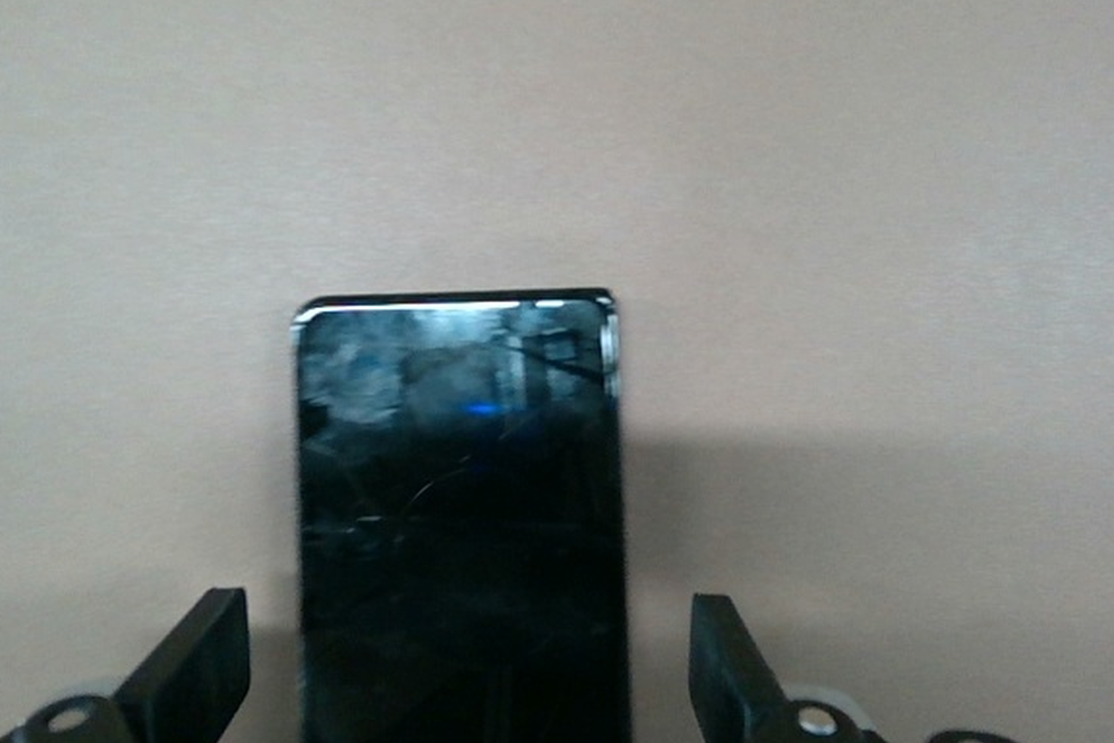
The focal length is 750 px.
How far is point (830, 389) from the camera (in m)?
0.176
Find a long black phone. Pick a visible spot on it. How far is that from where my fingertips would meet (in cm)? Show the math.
Where the fingertips would meet: pixel (471, 609), depth ≈ 16.4 cm
Long black phone: pixel (461, 492), depth ≈ 15.6 cm
Ahead = object depth − fingertip depth = 15.6 − 16.4 = -0.8 cm
Right of the fingertips ≈ -0.2 cm
Down from the fingertips ≈ -2.8 cm
Distance = √(ahead² + right² + down²) = √((-0.8)² + (-0.2)² + (-2.8)²) = 2.9 cm
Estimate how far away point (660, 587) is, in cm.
17.3
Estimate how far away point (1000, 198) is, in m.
0.180
